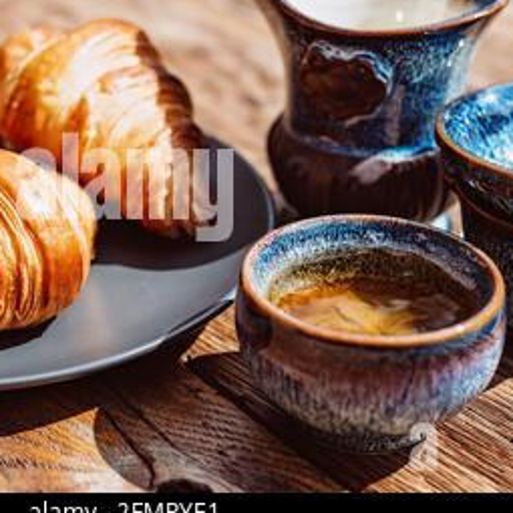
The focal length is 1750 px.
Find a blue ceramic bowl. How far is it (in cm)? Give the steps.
Pixel: (369, 363)
Edge pixels: (236, 312), (499, 355)
Size in the image = √((499 - 236)² + (355 - 312)²) = 266 px
Physical size ≈ 7.9 cm
Depth = focal length · physical size / size in the image = 1750 · 7.9 / 266 = 52.0 cm
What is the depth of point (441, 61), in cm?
61.1
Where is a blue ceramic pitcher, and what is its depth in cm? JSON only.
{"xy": [361, 71], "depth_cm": 60.9}
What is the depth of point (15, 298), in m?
0.57
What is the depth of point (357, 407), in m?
0.51
